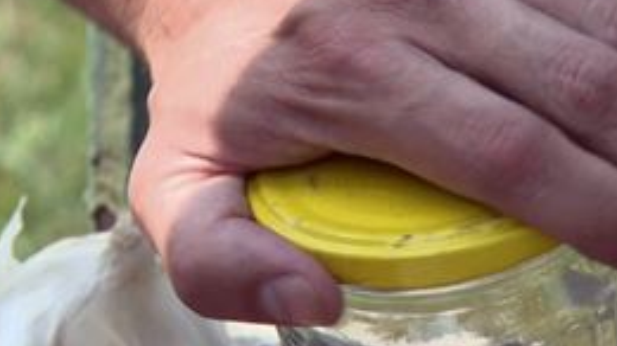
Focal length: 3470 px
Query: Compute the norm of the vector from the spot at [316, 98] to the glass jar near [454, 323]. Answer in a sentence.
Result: The direct distance between the spot at [316, 98] and the glass jar near [454, 323] works out to 2.3 inches.
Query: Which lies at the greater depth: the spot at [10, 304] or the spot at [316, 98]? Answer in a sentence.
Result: Between the spot at [10, 304] and the spot at [316, 98], the object deeper in the scene is the spot at [10, 304].
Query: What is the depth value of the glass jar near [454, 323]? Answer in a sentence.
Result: The glass jar near [454, 323] lies at roughly 29.1 inches from the camera.
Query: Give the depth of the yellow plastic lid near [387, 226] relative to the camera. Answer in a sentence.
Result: The range from the camera to the yellow plastic lid near [387, 226] is 28.1 inches.
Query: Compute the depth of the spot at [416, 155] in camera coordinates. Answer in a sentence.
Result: In camera coordinates, the spot at [416, 155] has a depth of 28.0 inches.
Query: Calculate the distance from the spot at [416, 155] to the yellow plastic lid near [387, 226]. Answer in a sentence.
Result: As the crow flies, the spot at [416, 155] to the yellow plastic lid near [387, 226] is 0.6 inches.
